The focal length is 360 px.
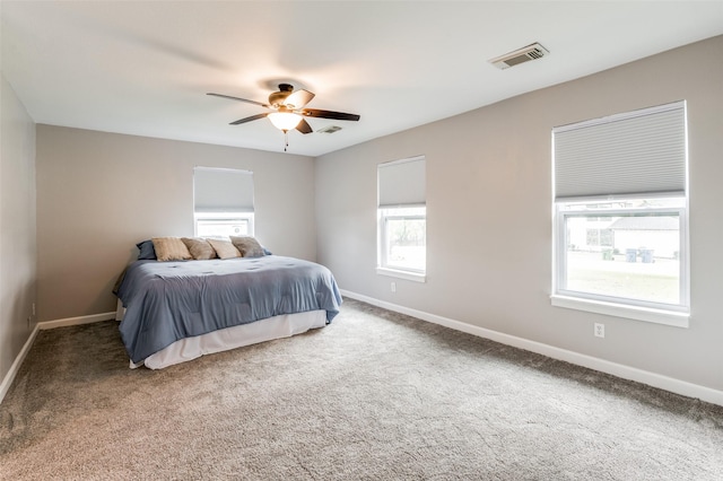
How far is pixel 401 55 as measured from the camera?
8.33ft

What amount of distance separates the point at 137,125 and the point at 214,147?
113 centimetres

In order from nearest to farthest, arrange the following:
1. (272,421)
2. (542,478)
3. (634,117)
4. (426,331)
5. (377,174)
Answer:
(542,478)
(272,421)
(634,117)
(426,331)
(377,174)

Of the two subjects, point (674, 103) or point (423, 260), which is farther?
point (423, 260)

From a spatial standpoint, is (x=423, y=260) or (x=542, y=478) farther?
(x=423, y=260)

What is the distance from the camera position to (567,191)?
121 inches

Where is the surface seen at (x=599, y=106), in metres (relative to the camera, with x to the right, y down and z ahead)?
(1.89, -1.07, 2.84)

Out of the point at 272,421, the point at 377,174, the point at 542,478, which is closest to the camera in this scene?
the point at 542,478

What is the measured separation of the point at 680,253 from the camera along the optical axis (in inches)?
99.0

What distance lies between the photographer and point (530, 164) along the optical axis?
130 inches

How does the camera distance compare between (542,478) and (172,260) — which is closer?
(542,478)

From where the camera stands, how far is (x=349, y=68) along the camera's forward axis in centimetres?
274

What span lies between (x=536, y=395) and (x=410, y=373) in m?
0.91

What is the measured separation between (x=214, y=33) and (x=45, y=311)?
13.3 ft

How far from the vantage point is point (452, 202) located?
13.2 ft

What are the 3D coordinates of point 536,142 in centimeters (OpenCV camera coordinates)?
(158, -89, 324)

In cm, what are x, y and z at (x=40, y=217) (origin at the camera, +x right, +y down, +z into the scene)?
(-375, -27, 416)

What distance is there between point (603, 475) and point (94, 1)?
11.6ft

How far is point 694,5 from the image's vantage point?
1.98 meters

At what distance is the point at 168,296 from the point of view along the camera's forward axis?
10.1 ft

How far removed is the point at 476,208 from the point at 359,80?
5.78 ft

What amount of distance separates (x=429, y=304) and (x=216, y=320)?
2.39m

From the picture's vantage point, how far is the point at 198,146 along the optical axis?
5145 mm
